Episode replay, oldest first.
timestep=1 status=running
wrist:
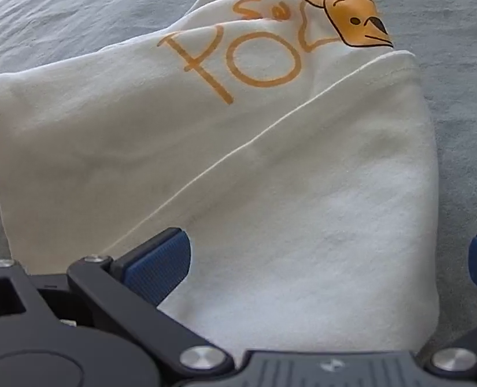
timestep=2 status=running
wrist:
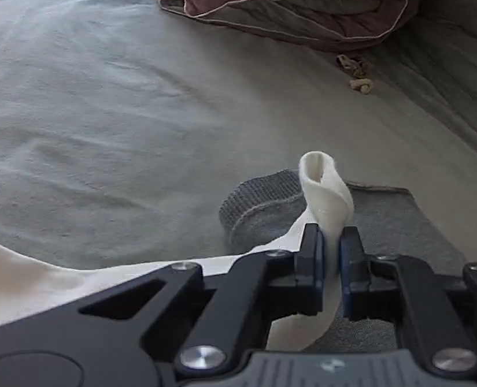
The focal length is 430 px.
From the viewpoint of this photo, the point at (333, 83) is 60 cm away.
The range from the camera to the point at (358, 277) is 10 cm.
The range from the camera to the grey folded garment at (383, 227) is 27 cm.
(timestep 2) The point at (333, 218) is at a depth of 13 cm.
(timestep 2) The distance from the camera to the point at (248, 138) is 41 cm.
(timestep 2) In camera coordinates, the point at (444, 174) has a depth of 44 cm.
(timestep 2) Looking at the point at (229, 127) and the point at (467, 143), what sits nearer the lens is the point at (229, 127).
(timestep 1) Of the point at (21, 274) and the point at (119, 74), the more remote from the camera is the point at (119, 74).
